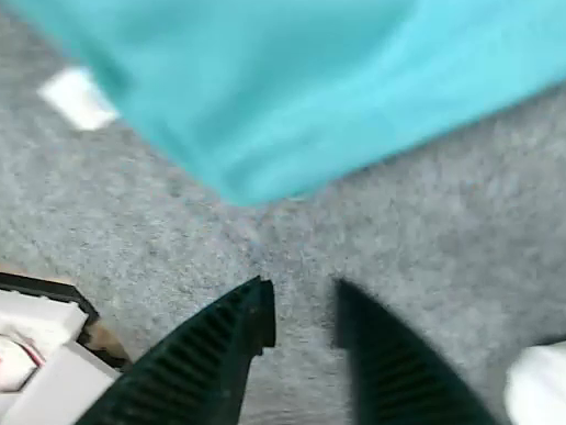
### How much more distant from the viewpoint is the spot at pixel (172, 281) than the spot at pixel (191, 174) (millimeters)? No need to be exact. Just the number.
36

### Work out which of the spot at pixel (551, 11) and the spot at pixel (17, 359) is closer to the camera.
spot at pixel (551, 11)

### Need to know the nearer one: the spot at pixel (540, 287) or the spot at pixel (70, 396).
spot at pixel (540, 287)

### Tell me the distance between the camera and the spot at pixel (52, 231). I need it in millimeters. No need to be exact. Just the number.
217

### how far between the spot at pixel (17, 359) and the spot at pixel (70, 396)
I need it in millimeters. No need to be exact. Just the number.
39

